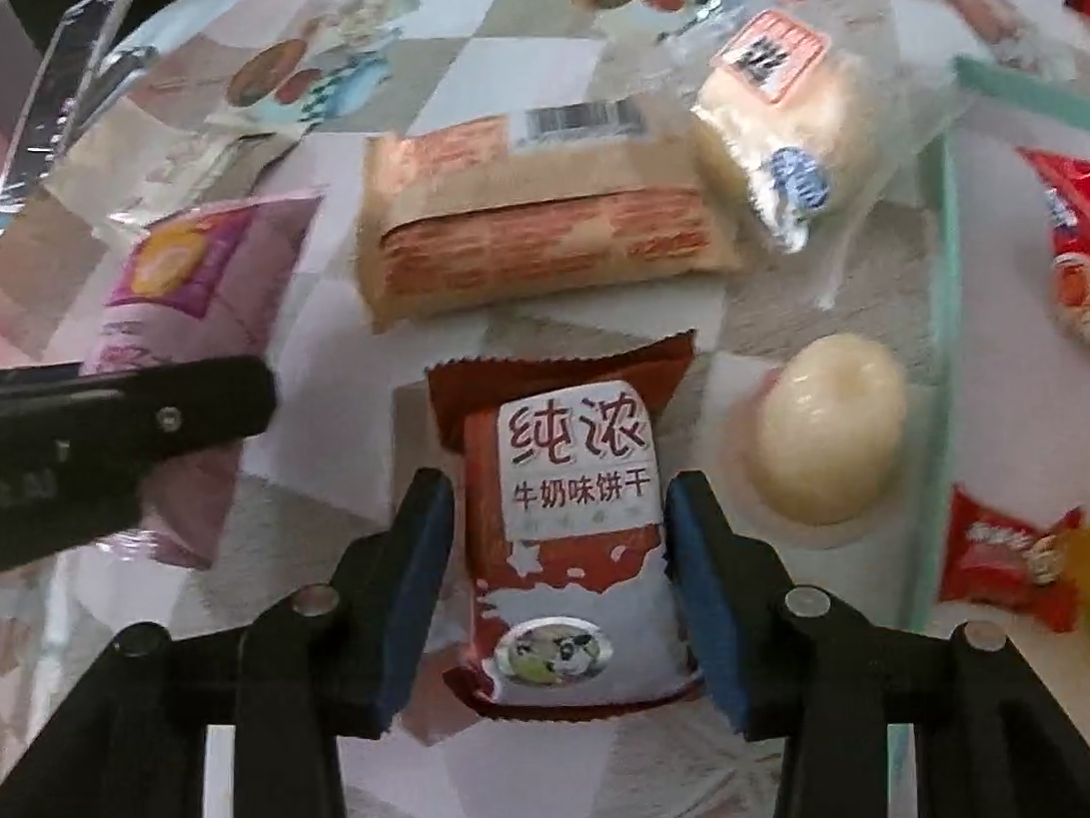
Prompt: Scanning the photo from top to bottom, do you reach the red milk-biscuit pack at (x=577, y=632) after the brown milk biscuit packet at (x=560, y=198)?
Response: yes

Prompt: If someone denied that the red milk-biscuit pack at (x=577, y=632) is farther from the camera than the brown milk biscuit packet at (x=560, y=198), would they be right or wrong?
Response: right

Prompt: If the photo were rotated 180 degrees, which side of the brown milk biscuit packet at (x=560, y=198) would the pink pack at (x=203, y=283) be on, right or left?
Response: right

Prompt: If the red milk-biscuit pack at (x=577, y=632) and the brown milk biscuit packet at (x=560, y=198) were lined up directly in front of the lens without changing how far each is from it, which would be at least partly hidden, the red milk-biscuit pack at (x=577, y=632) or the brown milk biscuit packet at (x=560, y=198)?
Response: the brown milk biscuit packet

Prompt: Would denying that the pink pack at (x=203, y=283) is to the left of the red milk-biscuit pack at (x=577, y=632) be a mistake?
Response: yes

